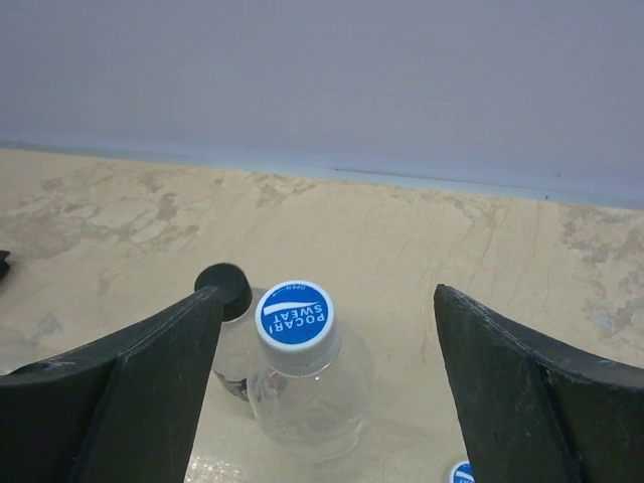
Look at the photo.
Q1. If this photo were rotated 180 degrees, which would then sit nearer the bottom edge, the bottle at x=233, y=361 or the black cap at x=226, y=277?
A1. The black cap

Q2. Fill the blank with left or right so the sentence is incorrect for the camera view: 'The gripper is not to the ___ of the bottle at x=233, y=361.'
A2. Right

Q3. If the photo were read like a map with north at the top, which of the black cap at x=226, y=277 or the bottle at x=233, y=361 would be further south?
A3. The bottle

